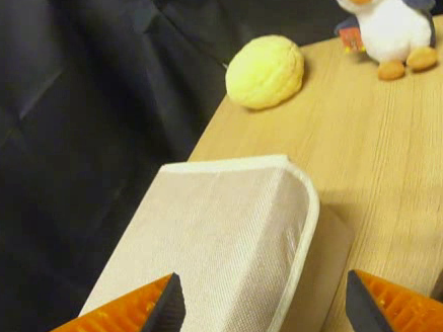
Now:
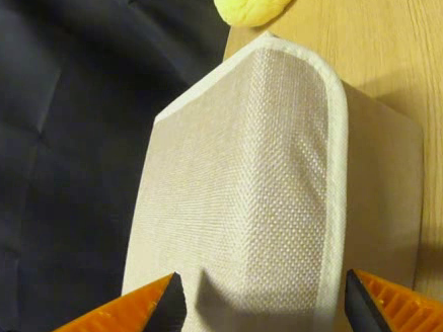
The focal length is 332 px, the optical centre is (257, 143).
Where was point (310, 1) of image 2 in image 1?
[303, 103]
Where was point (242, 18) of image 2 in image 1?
[244, 99]
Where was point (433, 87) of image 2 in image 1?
[369, 208]
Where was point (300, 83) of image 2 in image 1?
[296, 196]
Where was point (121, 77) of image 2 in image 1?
[108, 97]
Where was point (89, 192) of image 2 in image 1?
[39, 191]
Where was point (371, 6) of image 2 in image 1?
[350, 129]
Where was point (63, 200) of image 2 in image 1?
[13, 189]
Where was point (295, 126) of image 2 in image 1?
[281, 225]
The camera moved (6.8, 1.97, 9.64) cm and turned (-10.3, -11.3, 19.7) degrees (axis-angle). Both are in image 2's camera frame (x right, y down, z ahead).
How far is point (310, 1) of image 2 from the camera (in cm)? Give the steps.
Match in image 1: (303, 103)
Lens distortion: too large to triangulate
Estimated depth ≈ 48.9 cm
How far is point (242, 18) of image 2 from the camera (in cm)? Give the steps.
Match in image 1: (244, 99)
Lens distortion: too large to triangulate
Estimated depth ≈ 53.5 cm
